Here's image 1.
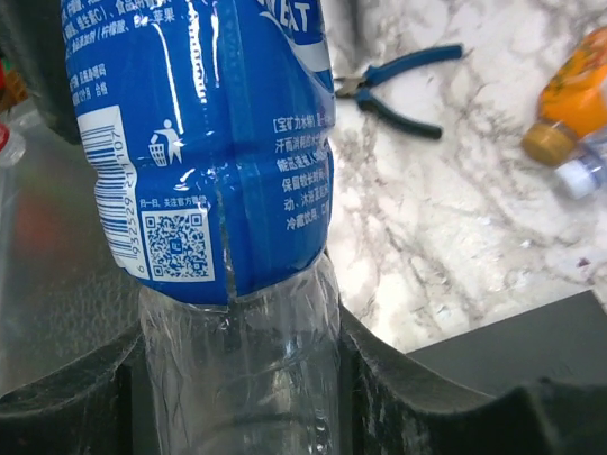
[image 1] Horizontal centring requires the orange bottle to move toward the left.
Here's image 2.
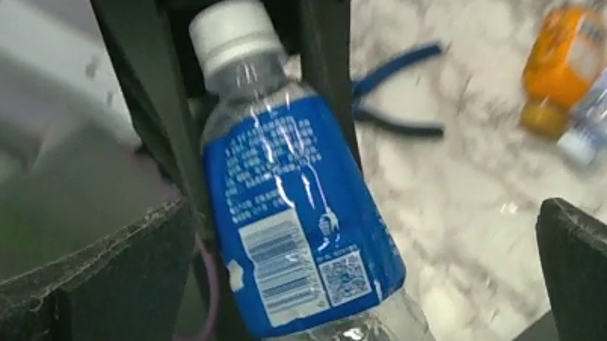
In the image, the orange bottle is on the right.
